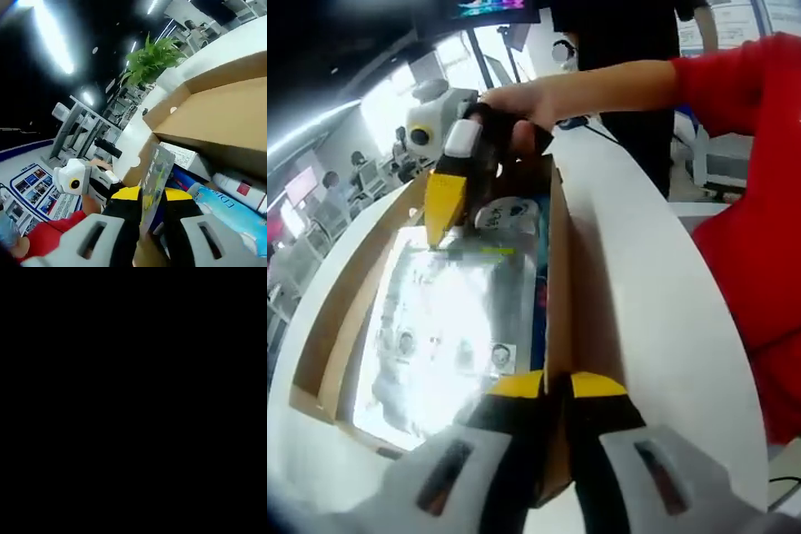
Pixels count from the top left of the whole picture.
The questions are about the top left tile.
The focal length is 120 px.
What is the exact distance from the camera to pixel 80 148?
7.000ft

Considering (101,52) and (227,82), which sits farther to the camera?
(101,52)

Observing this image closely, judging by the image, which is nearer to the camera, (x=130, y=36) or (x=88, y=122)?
(x=88, y=122)

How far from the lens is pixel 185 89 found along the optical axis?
0.879 ft

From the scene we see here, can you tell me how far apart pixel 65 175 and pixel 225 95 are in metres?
0.32

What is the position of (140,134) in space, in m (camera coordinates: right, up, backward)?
(0.043, -0.008, -0.714)

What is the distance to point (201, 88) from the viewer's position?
0.23m

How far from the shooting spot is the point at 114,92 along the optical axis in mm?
5946

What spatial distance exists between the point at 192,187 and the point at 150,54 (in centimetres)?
58.7

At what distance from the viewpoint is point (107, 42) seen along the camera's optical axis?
257.1 cm

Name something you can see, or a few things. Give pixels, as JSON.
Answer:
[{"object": "white bottle", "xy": [250, 196]}, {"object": "flat packet", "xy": [155, 172]}]

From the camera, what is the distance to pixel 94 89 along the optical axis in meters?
4.32

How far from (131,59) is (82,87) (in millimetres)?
3533

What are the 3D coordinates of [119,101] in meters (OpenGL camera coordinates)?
(-0.737, 1.676, -5.998)

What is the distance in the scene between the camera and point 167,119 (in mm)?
250

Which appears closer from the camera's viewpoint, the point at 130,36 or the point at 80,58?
the point at 80,58

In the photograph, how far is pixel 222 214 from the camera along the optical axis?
0.07m

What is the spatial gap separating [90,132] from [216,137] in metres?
2.29
